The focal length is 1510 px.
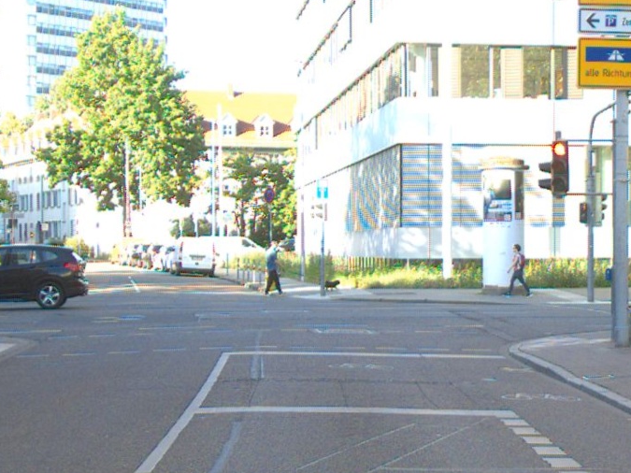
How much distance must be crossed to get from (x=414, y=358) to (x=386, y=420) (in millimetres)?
8601

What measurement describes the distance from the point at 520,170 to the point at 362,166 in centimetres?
2395

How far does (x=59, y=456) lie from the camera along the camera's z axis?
12.0 m

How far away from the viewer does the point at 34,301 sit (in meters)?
39.2

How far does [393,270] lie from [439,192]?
15.2ft

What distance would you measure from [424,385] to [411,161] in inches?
1623

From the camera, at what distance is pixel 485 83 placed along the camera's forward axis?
6367 centimetres

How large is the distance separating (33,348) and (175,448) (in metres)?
14.7

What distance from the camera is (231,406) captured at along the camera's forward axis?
50.1 ft

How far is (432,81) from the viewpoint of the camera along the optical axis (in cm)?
5903

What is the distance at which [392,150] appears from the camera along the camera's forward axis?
60840 millimetres

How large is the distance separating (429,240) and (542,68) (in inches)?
424

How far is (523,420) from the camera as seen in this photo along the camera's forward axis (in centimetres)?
1433

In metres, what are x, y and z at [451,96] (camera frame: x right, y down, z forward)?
(4.98, -4.84, 54.82)

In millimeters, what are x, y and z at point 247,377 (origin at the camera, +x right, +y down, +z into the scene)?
(-840, 1662, 18867)

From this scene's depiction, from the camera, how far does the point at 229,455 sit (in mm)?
11477

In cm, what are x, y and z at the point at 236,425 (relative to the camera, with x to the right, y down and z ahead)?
(-69, 159, 1336)

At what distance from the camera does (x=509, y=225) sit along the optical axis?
4768 centimetres
